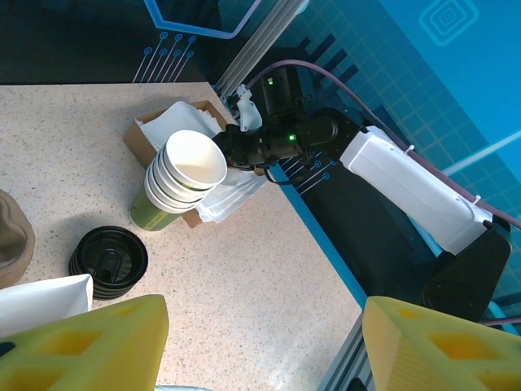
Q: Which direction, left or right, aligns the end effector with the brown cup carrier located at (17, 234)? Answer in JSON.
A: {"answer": "left"}
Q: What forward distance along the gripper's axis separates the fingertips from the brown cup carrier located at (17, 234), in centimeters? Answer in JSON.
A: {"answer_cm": 19.8}
